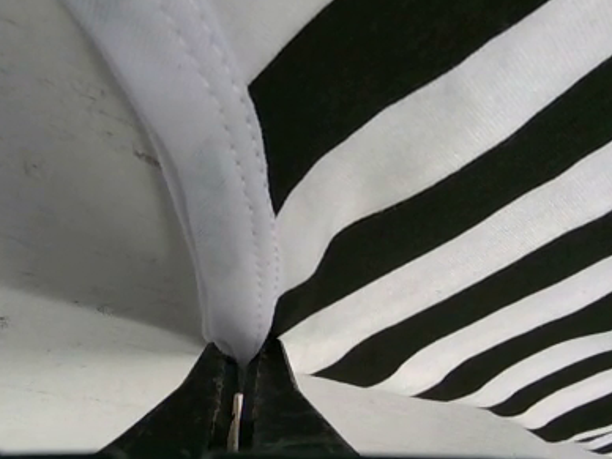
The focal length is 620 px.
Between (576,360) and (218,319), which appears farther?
(576,360)

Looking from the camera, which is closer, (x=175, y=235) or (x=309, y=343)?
(x=175, y=235)

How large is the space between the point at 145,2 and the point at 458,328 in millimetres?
118

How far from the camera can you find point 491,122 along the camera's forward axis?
105mm

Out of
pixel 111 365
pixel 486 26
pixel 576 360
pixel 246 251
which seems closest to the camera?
pixel 486 26

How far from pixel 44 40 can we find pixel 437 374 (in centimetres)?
14.5

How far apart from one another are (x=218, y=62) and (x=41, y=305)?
65mm

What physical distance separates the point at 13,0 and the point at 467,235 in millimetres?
93

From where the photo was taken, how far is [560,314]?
0.168 metres

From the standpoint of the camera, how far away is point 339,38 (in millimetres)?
88

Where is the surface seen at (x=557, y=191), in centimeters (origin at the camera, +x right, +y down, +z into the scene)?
(4.9, -0.7, 12.4)

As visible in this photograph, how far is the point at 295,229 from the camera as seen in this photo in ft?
0.385

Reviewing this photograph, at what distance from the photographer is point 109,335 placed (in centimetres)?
13.3

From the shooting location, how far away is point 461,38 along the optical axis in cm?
9.2

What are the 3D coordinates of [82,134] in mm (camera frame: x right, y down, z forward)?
(-32, -14, 89)

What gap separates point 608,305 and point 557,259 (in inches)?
1.46

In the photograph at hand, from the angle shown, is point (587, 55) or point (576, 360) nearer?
point (587, 55)

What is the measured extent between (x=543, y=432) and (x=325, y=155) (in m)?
0.200

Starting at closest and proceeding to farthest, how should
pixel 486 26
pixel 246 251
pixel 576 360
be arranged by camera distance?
pixel 486 26
pixel 246 251
pixel 576 360

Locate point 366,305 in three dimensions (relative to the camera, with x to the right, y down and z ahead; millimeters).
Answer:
(14, 18, 144)

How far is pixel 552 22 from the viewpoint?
93 mm

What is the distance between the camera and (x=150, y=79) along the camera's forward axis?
8.4cm

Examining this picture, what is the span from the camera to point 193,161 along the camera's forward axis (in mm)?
96
